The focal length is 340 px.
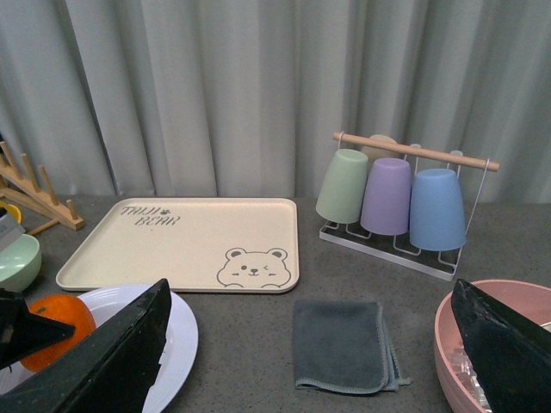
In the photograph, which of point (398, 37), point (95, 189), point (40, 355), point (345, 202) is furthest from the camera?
point (95, 189)

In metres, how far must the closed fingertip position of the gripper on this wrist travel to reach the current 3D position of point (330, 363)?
0.347

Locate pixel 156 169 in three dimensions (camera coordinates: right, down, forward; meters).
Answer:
(-0.267, -0.091, 0.763)

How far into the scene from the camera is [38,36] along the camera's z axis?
60.5cm

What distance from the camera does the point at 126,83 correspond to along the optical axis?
656 mm

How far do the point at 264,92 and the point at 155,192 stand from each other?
0.350 meters

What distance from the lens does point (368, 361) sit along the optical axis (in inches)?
15.92

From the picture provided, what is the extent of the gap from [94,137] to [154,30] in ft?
0.895

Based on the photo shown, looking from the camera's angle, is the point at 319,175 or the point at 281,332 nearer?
the point at 281,332

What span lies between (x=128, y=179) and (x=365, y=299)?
1.857ft

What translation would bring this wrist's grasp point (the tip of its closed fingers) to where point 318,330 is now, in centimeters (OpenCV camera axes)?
(4.8, 13.4, 34.5)

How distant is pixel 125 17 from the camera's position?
1.994 feet

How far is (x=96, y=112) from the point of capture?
668 millimetres

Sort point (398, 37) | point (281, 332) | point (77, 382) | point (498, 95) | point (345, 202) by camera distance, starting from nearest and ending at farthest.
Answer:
point (77, 382), point (281, 332), point (345, 202), point (398, 37), point (498, 95)

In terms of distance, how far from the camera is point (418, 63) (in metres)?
0.669

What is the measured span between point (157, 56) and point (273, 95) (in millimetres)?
217

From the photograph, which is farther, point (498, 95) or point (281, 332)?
point (498, 95)

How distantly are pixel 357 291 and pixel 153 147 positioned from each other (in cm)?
51.5

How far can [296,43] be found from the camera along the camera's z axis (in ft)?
2.067

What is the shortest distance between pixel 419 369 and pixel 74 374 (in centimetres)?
42.6

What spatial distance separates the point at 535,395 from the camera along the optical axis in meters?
0.072

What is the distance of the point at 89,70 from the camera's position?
0.617 meters

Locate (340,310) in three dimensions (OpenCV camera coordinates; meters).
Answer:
(0.089, 0.137, 0.472)

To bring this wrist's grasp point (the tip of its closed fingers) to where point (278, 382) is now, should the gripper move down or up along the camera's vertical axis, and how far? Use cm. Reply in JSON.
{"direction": "down", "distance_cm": 17.5}

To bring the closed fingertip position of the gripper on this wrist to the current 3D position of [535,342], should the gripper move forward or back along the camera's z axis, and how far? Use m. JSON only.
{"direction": "back", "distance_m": 0.028}

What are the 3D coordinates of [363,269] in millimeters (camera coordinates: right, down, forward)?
(143, 97, 561)
